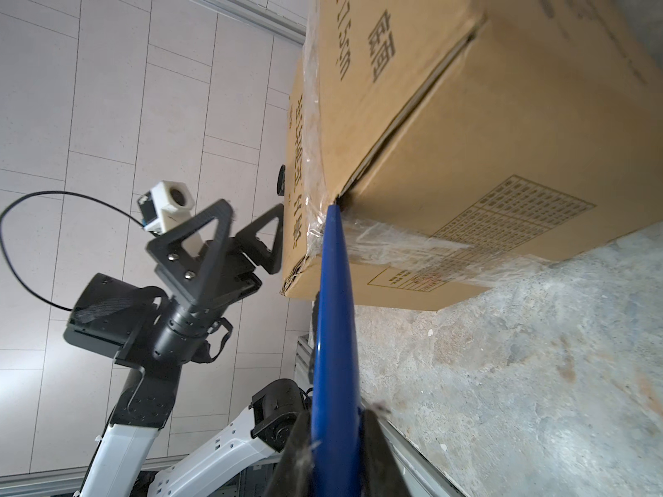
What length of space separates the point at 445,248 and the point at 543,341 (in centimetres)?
12.4

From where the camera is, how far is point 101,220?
2.042 ft

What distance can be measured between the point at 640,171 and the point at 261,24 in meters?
0.828

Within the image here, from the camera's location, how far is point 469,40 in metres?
0.071

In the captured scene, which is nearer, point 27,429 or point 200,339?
point 200,339

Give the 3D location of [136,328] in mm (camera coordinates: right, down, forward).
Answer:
(-207, 80, 292)

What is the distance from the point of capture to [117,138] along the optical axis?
0.635 metres

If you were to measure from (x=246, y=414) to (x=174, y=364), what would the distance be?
153 millimetres

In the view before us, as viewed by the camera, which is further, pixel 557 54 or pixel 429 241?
pixel 429 241

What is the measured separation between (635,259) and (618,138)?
127 millimetres

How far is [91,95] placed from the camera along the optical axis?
62.0 cm

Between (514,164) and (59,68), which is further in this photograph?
(59,68)

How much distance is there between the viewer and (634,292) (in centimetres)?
17.4

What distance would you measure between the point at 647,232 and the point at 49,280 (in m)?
0.900

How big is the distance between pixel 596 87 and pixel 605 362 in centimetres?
18.0

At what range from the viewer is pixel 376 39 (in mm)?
104

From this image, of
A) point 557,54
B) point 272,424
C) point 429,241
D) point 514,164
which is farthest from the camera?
point 272,424

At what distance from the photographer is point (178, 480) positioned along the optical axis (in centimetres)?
37.2

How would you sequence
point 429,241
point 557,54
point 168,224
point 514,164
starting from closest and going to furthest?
point 557,54, point 514,164, point 429,241, point 168,224

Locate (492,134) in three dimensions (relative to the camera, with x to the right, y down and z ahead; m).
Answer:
(0.051, -0.034, 0.092)

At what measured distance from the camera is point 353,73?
0.387 ft

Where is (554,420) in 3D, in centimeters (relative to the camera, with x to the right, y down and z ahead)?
(16.5, 11.9, 19.9)

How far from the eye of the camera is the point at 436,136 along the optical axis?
91 millimetres
